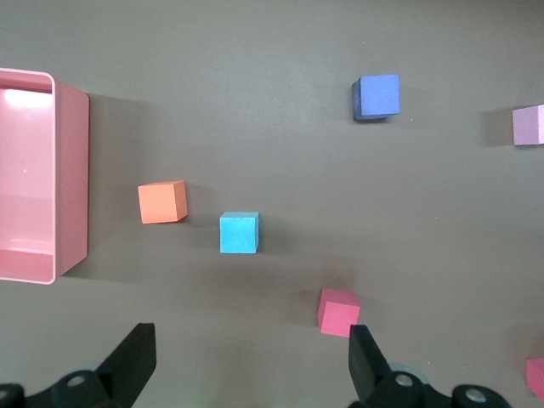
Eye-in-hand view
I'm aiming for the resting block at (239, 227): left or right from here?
left
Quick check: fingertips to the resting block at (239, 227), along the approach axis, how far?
37.2 cm
